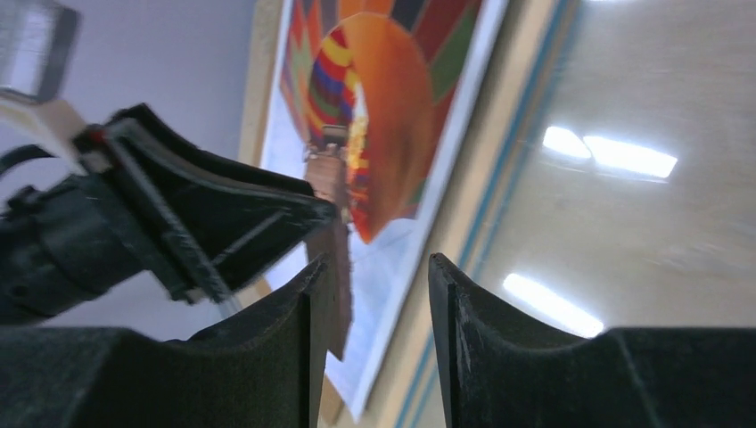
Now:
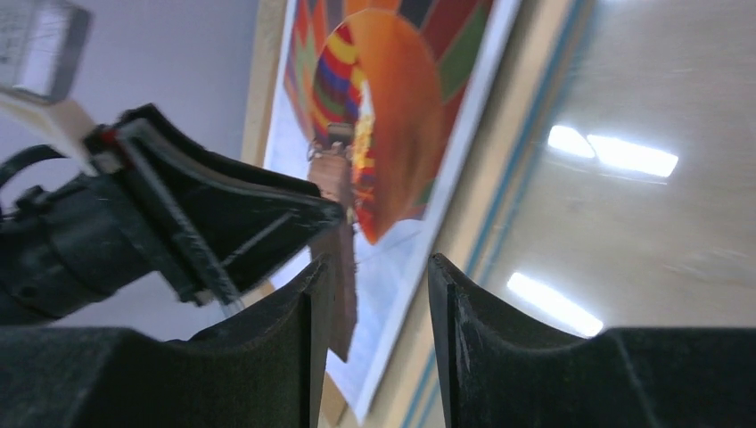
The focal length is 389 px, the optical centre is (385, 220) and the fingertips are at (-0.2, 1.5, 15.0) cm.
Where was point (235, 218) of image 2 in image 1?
[226, 216]
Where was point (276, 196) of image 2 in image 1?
[268, 195]
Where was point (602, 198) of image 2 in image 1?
[587, 195]
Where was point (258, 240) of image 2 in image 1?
[249, 238]
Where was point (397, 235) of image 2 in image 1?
[391, 234]
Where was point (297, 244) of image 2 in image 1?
[288, 243]
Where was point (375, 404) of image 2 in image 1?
[371, 401]
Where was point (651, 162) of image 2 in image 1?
[638, 160]
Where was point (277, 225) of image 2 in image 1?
[269, 223]
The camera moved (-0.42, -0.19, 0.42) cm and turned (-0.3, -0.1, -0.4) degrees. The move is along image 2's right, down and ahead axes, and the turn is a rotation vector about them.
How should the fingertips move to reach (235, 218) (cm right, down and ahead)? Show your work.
Match in image 1: (226, 216)
Lens distortion: small
Without the rotation = (226, 216) rotated by (0.3, 0.1, 0.4) degrees = (227, 213)
Disparity in x = 227 − 235 = -8 px, too small to triangulate
Depth ≈ 20.8 cm
Right of the camera = (x − centre x) × depth ÷ focal length = (235 − 385) × 20.8 ÷ 389 = -8.0 cm
Down from the camera = (y − centre y) × depth ÷ focal length = (218 − 220) × 20.8 ÷ 389 = -0.1 cm
Offset = (right, down, depth) − fingertips = (-8.0, -0.1, 20.8) − (-0.2, 1.5, 15.0) = (-7.8, -1.6, 5.8) cm
Between the fingers? no
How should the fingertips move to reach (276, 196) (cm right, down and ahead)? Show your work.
Match in image 1: (268, 195)
Lens distortion: small
Without the rotation = (268, 195) rotated by (0.3, 0.1, 0.4) degrees = (269, 192)
Disparity in x = 269 − 276 = -7 px, too small to triangulate
Depth ≈ 21.7 cm
Right of the camera = (x − centre x) × depth ÷ focal length = (276 − 385) × 21.7 ÷ 389 = -6.1 cm
Down from the camera = (y − centre y) × depth ÷ focal length = (196 − 220) × 21.7 ÷ 389 = -1.3 cm
Offset = (right, down, depth) − fingertips = (-6.1, -1.3, 21.7) − (-0.2, 1.5, 15.0) = (-5.9, -2.8, 6.7) cm
Between the fingers? no
